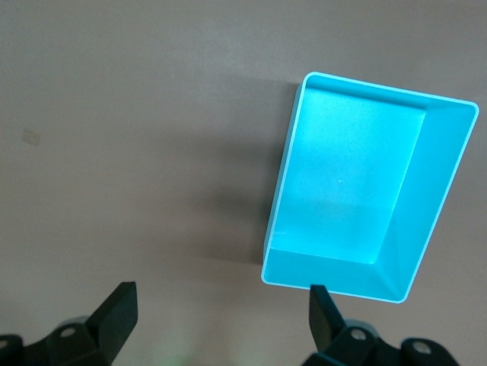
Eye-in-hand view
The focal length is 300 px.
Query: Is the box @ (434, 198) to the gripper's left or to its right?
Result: right
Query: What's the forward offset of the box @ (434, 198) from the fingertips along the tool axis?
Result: 27.6 cm
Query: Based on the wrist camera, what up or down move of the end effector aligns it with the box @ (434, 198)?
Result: 0.6 cm up
